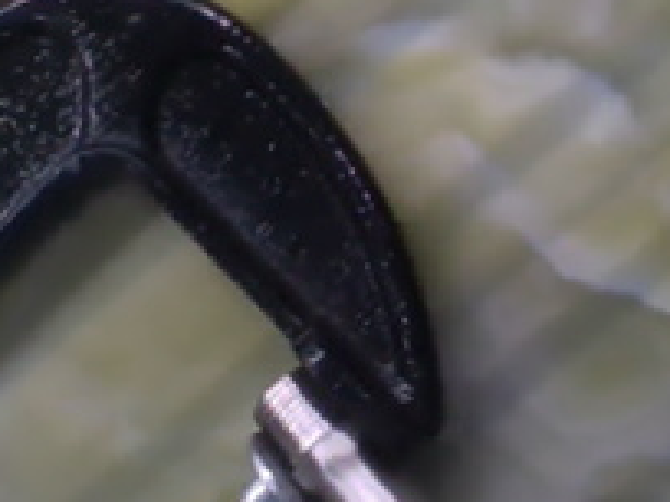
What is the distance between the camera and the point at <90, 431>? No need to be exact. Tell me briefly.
Seen from the camera, the point at <90, 431> lies at a depth of 36cm.
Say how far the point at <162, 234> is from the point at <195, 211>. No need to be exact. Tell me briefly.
The point at <162, 234> and the point at <195, 211> are 4cm apart.
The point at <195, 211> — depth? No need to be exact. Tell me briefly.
The distance from the camera to the point at <195, 211> is 31cm.
